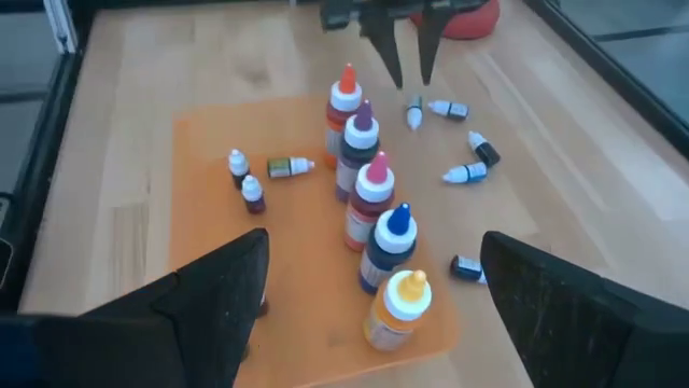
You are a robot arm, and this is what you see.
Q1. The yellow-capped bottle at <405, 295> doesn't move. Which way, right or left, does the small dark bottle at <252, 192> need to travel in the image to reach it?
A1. Right.

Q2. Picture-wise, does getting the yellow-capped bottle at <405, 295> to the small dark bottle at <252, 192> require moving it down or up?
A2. Up.

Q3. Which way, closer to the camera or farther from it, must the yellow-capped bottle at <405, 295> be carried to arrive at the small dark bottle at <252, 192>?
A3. Farther.

